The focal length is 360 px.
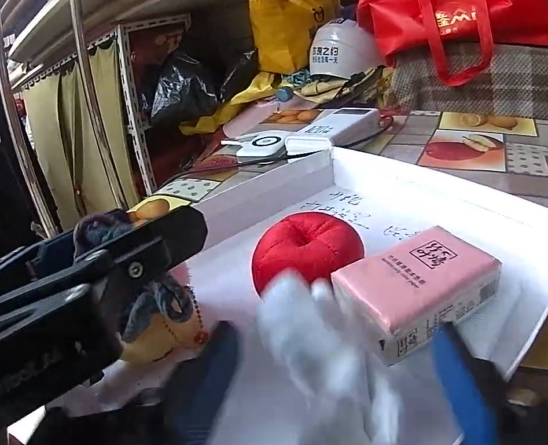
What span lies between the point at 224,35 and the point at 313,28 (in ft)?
1.447

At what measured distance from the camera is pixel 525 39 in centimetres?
48.9

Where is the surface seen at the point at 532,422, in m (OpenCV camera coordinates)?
(0.055, 0.045, 0.054)

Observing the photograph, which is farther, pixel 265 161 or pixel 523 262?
pixel 265 161

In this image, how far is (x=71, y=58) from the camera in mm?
1085

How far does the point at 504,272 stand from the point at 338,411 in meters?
0.155

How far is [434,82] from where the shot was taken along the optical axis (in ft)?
2.064

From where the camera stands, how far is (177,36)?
1.071 meters

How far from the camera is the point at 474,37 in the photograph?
1.687ft

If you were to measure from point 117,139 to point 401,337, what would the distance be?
3.649 feet

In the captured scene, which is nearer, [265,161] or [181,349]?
[181,349]

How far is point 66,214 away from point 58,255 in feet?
5.428

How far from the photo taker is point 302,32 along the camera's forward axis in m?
0.843

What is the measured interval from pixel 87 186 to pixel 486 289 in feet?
4.949

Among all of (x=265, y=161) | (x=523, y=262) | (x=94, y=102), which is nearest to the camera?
(x=523, y=262)

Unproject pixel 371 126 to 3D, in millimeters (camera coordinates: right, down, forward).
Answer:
(131, -134, 467)

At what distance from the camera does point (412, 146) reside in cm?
43.5

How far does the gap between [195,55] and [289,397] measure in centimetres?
107.3

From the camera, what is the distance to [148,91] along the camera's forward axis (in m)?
1.019

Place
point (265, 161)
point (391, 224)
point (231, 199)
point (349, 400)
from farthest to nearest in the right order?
point (265, 161) > point (231, 199) > point (391, 224) > point (349, 400)

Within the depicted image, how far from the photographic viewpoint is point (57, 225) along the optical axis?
0.869m

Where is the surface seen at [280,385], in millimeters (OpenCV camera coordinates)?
(1, 83, 171)

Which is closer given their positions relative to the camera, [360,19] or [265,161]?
[265,161]
